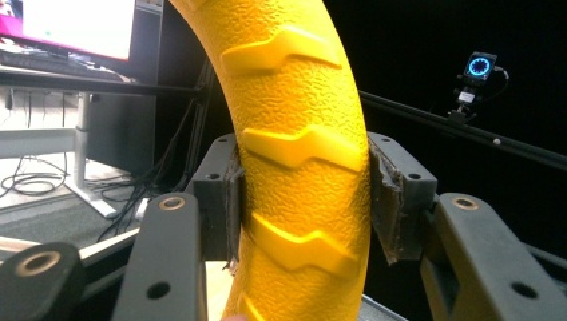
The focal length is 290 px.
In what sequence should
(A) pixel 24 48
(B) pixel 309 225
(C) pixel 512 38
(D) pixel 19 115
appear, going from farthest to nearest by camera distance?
1. (D) pixel 19 115
2. (A) pixel 24 48
3. (C) pixel 512 38
4. (B) pixel 309 225

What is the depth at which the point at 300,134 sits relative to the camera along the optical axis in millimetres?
83

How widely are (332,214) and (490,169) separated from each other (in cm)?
113.5

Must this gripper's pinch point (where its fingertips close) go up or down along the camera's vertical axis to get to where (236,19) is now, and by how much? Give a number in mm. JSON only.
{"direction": "up", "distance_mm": 36}

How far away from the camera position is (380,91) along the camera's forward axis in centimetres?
110.9

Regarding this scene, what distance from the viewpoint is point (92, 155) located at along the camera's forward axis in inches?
84.56

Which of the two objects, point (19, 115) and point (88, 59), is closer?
point (88, 59)

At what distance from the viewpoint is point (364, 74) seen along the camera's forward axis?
1129 millimetres

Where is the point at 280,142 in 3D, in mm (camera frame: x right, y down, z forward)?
(-1, -5, 84)

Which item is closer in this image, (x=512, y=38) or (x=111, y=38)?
(x=512, y=38)

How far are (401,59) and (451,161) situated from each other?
41.0cm

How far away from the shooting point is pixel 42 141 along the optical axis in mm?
1566

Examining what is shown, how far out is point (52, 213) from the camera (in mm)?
1538

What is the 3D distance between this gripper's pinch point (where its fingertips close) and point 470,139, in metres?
1.067

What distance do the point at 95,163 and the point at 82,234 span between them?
0.806 m

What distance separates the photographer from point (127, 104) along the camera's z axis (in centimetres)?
187.9

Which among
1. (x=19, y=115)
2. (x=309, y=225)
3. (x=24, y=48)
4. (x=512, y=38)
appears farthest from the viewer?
(x=19, y=115)

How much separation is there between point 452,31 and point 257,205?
114.1cm

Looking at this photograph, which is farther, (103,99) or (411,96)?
(103,99)

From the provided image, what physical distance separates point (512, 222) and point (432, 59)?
24.67 inches

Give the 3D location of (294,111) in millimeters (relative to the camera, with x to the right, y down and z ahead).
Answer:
(3, -14, 83)

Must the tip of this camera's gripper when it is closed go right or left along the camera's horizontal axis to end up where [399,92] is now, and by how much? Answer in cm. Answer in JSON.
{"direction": "right", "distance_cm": 42.6}

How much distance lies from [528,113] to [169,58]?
162.3 cm

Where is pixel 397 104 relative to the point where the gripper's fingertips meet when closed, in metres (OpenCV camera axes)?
(0.414, -0.200, 0.956)

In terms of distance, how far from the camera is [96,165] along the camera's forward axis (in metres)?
2.087

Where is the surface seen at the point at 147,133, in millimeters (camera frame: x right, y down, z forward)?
(-862, -176, 1836)

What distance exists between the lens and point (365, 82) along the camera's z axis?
3.713 ft
